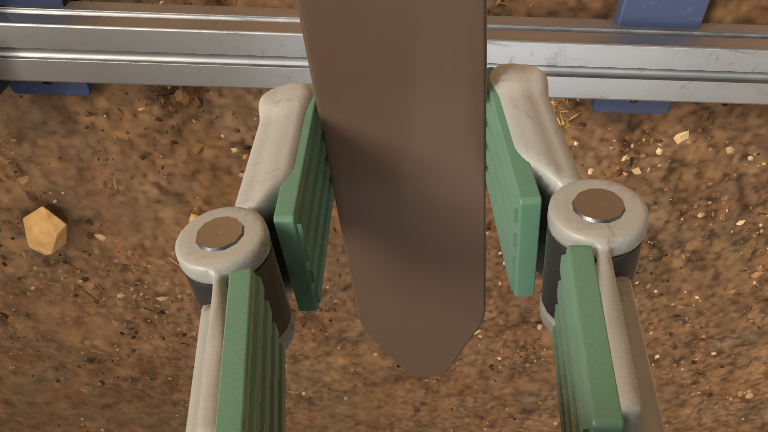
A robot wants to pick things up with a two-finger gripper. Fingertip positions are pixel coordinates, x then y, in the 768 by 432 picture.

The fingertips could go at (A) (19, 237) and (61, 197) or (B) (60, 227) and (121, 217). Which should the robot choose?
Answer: A

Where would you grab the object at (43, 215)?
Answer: [[14, 207], [82, 238]]

